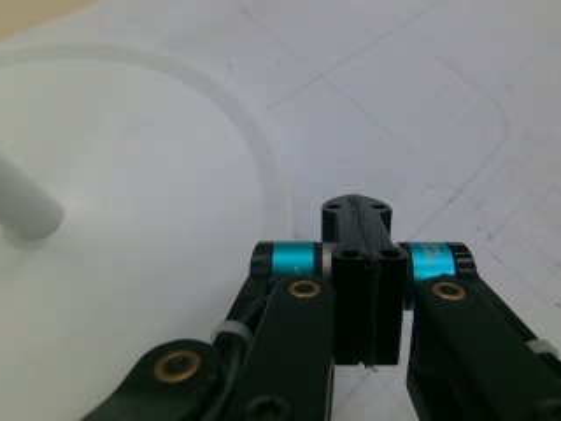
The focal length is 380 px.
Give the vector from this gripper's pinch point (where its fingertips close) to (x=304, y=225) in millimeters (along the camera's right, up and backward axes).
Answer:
(-9, 0, -65)

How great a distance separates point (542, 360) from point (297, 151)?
0.499ft

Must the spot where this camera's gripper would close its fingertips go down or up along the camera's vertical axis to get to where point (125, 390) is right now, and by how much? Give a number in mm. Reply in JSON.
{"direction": "down", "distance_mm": 17}

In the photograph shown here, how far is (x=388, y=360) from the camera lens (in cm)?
8.1

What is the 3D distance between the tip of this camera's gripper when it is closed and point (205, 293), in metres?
0.069

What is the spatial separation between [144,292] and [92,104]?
0.333 ft

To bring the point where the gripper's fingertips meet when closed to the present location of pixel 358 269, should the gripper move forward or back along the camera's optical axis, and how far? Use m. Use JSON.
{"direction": "back", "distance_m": 0.034}

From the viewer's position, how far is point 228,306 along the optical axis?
0.151 metres

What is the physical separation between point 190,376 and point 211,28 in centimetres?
22.6

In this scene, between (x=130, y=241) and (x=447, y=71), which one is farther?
(x=447, y=71)

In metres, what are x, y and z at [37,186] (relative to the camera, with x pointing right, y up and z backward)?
(-0.091, 0.009, -0.151)

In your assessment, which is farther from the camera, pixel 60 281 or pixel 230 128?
pixel 230 128

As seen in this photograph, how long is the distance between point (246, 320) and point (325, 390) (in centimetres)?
2.6

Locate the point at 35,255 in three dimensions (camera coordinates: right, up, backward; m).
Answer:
(-0.097, -0.018, -0.161)

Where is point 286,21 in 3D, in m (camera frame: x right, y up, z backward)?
(0.004, 0.118, -0.239)

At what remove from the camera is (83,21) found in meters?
0.236

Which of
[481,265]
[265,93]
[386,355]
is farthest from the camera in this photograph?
[265,93]

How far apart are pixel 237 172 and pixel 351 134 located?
6.6 centimetres

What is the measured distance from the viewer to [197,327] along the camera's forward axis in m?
0.148

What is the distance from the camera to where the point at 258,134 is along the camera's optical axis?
0.189m

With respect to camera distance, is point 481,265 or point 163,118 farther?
point 163,118

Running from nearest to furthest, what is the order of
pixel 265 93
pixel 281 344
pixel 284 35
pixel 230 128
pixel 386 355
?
1. pixel 281 344
2. pixel 386 355
3. pixel 230 128
4. pixel 265 93
5. pixel 284 35

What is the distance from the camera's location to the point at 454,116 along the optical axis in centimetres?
20.7

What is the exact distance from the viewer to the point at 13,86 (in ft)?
0.653

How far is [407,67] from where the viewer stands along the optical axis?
8.78 inches

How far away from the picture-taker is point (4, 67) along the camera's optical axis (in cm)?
20.5

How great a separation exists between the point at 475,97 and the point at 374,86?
61 mm
